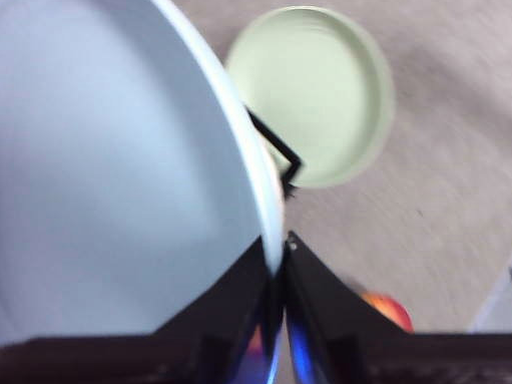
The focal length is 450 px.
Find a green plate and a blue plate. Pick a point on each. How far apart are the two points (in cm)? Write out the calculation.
Green plate: at (316, 94), depth: about 51.4 cm
Blue plate: at (81, 145), depth: about 16.5 cm
Difference across the image: about 13.1 cm
Depth difference = 51.4 - 16.5 = 34.9 cm
Distance = sqrt(difference across the image^2 + depth difference^2) = sqrt(13.1^2 + 34.9^2) = 37.3 cm
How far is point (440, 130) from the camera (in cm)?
66.2
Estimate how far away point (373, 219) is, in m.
0.57
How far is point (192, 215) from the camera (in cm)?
14.7
